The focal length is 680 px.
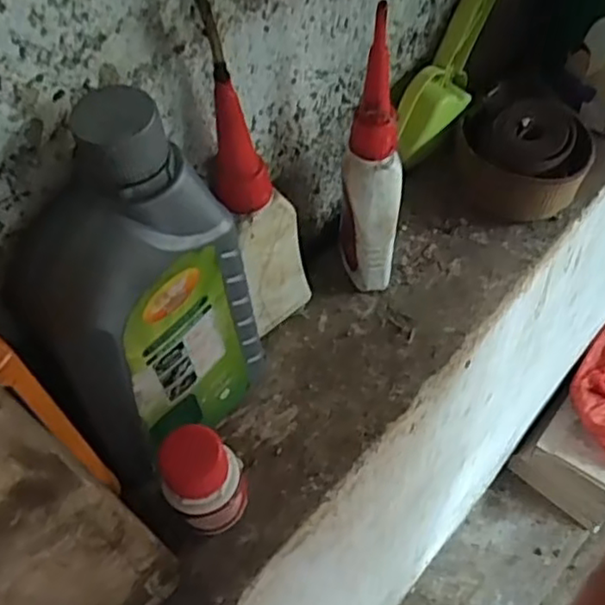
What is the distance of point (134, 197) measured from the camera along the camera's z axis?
0.922 ft

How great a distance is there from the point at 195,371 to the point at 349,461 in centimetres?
11.5

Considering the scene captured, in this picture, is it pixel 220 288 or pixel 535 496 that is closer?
pixel 220 288

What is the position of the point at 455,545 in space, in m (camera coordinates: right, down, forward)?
(0.292, 0.462, 1.256)

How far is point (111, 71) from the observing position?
0.30m

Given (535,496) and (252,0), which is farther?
(535,496)

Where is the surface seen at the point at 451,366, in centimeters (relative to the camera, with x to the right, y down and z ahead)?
(9.8, 4.3, 44.4)

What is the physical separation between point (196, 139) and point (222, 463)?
0.17 meters

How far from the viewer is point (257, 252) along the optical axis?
0.40 meters

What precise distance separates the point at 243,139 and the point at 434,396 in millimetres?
210

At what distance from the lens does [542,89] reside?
540mm

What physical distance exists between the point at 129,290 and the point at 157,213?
1.34 inches

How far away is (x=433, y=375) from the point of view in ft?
1.44

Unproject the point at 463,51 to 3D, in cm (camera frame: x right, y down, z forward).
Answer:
(11.9, -18.2, 51.0)

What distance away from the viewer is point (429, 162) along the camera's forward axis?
52.5cm

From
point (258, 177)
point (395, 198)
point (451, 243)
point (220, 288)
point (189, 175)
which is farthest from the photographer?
point (451, 243)

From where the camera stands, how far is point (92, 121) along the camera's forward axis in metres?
0.26

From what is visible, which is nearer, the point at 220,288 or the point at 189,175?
the point at 189,175

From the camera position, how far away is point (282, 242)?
40.8cm

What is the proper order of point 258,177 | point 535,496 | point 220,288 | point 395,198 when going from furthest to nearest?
point 535,496, point 395,198, point 258,177, point 220,288

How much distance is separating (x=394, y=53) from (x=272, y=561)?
0.33 m

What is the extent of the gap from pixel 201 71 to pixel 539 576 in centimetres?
119.9

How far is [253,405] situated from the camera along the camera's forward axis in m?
0.43
